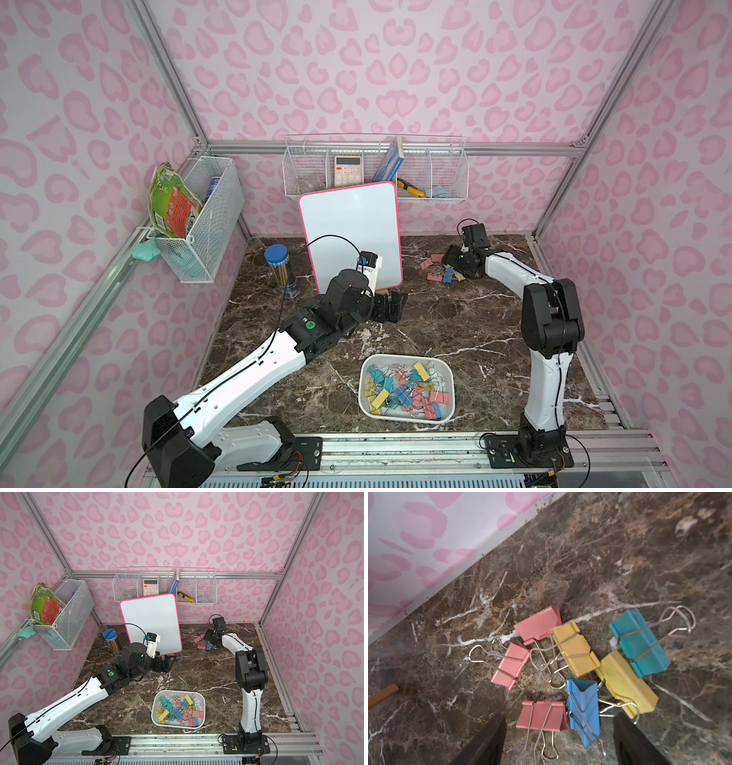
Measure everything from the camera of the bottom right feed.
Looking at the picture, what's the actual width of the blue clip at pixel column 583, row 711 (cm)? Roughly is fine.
3cm
